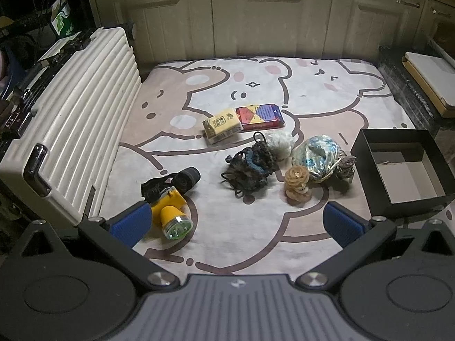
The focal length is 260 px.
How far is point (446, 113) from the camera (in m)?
0.48
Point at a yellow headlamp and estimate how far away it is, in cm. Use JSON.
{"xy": [170, 209], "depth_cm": 39.9}
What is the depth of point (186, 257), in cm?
38.6
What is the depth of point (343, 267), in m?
0.07
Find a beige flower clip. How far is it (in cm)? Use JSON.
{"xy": [296, 179], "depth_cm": 44.2}
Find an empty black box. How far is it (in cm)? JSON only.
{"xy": [404, 171], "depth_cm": 48.2}
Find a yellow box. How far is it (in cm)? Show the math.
Position in the image: (222, 124)
Opposite edges: (205, 134), (237, 118)
Size in pixels = sqrt((237 - 205)^2 + (134 - 118)^2) = 36 px
Physical size: about 7.3 cm
Distance from the camera = focal length * physical size / size in pixels = 260 * 7.3 / 36 = 52.7 cm
